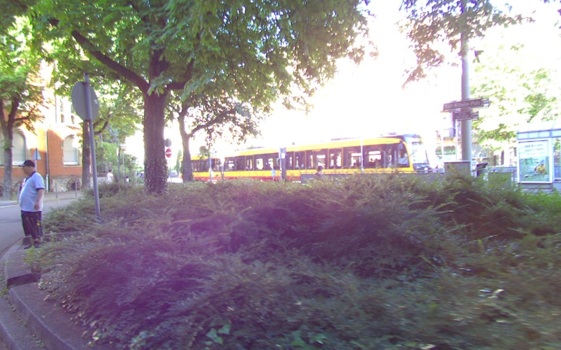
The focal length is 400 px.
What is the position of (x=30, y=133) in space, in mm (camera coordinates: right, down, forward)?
(-18505, -2975, 28621)

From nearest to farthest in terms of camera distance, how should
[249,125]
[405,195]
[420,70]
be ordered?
[405,195], [420,70], [249,125]

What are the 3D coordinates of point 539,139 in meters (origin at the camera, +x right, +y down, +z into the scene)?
(11.06, -1.48, 17.94)

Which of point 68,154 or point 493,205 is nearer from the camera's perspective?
point 493,205

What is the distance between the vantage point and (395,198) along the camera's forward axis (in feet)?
18.0

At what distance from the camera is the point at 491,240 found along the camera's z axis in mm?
5057

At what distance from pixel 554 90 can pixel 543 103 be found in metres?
1.66

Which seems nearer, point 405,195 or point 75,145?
point 405,195

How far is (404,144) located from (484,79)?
18.5 meters

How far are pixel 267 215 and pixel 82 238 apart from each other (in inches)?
197

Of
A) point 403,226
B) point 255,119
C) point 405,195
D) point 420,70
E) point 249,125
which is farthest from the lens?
point 249,125

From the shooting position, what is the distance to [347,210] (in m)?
4.75

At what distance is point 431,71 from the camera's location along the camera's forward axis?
842cm

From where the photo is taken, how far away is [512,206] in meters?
5.20

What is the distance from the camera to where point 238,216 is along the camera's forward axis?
171 inches

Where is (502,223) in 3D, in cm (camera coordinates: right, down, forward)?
(283, 61, 534)

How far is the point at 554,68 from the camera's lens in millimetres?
34518

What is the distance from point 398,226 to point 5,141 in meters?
25.2

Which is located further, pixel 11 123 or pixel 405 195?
pixel 11 123

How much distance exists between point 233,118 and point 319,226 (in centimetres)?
1680

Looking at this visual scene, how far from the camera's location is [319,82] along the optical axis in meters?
9.65

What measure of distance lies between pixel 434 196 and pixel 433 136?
51180mm

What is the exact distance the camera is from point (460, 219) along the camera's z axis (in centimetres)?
562
